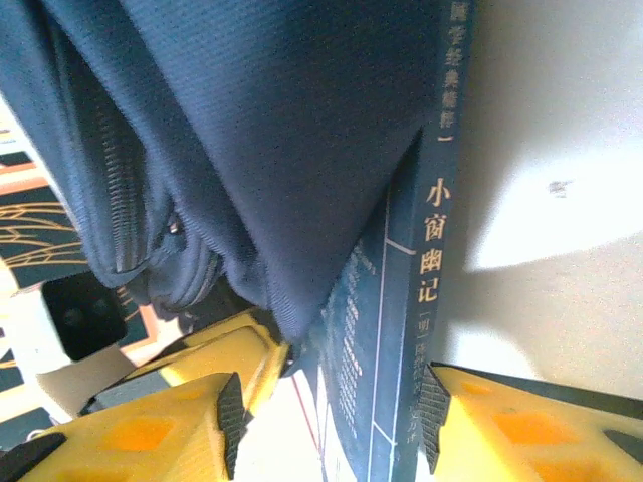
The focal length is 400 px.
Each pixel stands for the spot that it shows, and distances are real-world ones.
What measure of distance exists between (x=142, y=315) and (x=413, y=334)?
2.286 ft

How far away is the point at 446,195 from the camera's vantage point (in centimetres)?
7.4

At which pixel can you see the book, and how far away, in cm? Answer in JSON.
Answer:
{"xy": [402, 331], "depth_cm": 8.6}

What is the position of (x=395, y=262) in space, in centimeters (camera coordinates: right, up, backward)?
(1.6, -0.4, -8.3)

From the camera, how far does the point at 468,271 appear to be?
97mm

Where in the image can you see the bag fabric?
[281, 131]

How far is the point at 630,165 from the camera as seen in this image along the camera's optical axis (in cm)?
5.9

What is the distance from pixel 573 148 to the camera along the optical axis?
0.216 feet

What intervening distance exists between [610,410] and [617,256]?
1.24 inches

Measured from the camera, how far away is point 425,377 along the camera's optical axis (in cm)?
8.9

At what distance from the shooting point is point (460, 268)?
0.325ft

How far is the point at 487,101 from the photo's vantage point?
78 millimetres

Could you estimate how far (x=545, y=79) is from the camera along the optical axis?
67 mm

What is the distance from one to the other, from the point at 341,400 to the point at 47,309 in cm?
14.7

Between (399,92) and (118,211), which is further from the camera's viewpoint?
(118,211)

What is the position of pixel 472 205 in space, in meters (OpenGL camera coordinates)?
(0.034, 0.009, -0.090)

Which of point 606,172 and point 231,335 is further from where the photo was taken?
point 231,335

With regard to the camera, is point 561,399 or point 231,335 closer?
point 561,399
